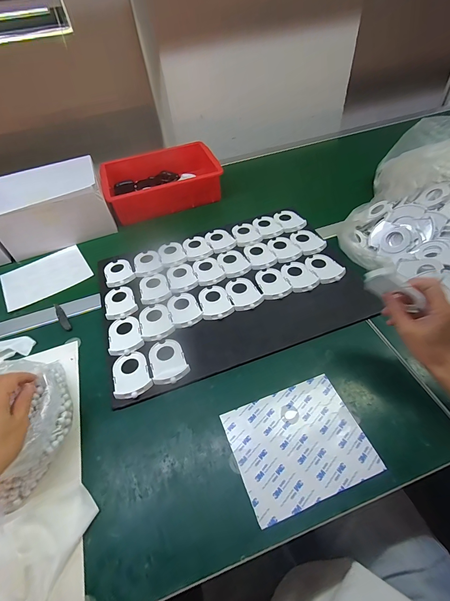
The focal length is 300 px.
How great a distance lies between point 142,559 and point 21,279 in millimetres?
591

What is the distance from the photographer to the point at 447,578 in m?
0.42

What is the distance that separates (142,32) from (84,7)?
0.26 m

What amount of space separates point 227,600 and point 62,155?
1.92m

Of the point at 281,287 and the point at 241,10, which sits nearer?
the point at 281,287

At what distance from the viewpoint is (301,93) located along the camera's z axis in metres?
1.19

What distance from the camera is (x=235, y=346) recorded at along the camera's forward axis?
51.2 centimetres

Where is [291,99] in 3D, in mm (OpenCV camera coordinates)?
(264, -802, 1200)

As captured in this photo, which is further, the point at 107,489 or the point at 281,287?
the point at 281,287

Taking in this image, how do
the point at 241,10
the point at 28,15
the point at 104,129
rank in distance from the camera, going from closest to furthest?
1. the point at 241,10
2. the point at 28,15
3. the point at 104,129

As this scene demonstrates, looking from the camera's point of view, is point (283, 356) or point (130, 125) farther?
point (130, 125)

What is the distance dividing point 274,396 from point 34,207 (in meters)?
0.64

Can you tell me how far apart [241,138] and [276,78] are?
0.24 m

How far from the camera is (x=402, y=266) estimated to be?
557 millimetres

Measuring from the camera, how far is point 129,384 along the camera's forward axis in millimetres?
470

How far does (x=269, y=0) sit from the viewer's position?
1037mm

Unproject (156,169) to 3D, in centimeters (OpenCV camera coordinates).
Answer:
(-19.4, -37.4, 85.8)

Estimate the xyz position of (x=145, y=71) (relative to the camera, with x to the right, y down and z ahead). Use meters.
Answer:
(-0.353, -1.014, 1.334)

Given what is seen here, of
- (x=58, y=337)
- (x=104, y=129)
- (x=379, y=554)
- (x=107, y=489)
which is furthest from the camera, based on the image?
(x=104, y=129)

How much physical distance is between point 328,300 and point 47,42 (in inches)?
62.87

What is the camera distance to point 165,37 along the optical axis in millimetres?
1103

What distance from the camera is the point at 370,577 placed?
39.2 centimetres

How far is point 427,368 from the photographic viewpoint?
40.2cm
